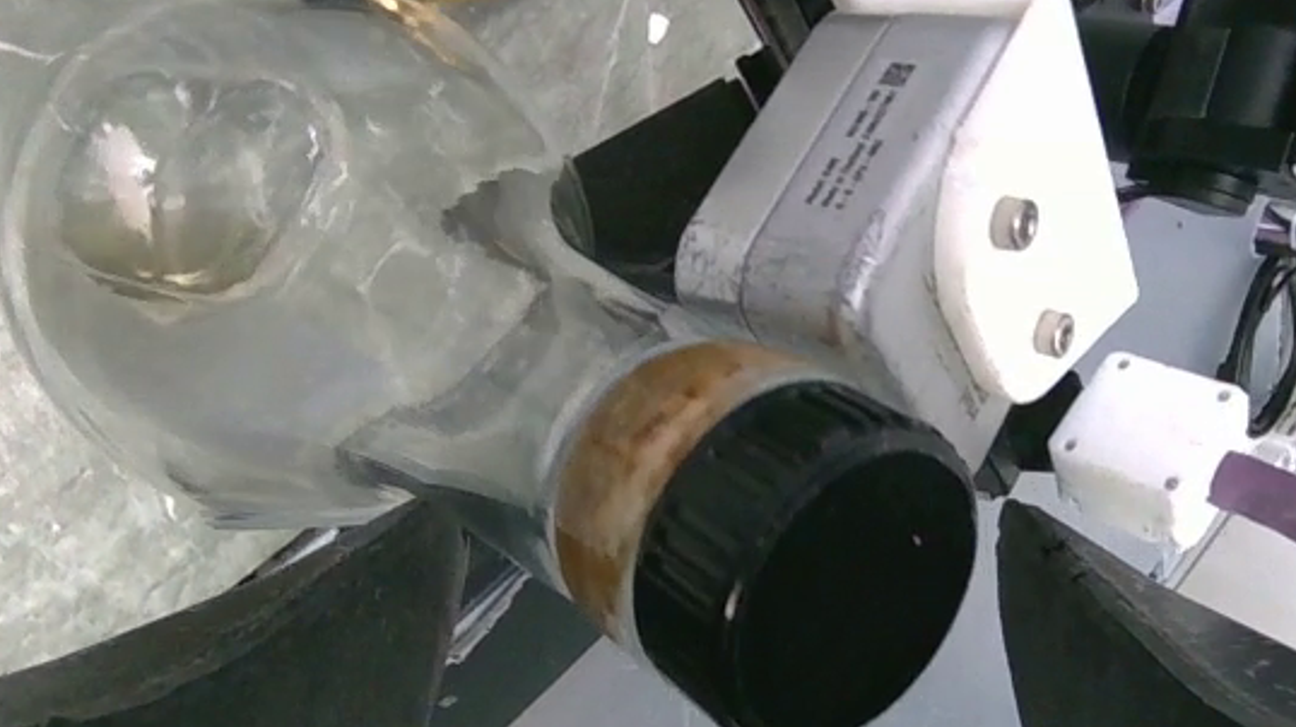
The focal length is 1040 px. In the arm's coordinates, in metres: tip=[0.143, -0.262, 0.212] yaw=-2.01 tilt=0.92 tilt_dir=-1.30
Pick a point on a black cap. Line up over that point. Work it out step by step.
Black cap: at (813, 525)
Spot straight below the gripper: (234, 284)
Gap right in the picture ≈ -0.029 m (measured parallel to the ground, though from here the point appears right of the landing spot)
Gap up in the picture ≈ 0.024 m (measured parallel to the ground, though from here the point appears below the landing spot)
Picture right, in the arm's axes = (cos(yaw), sin(yaw)) = (cos(-2.01), sin(-2.01)) = (-0.425, -0.905)
Picture up, in the arm's axes = (-sin(yaw), cos(yaw)) = (0.905, -0.425)
Move = gap right · picture right + gap up · picture up = -0.029 · (-0.425, -0.905) + 0.024 · (0.905, -0.425) = (0.034, 0.016) m
Target = tip + move = (0.143, -0.262) + (0.034, 0.016) = (0.177, -0.246) m
Distance to move = √(0.034² + 0.016²) = 0.038 m
Lined up already (within 0.02 m)? 0.038 ≥ 0.02, so no
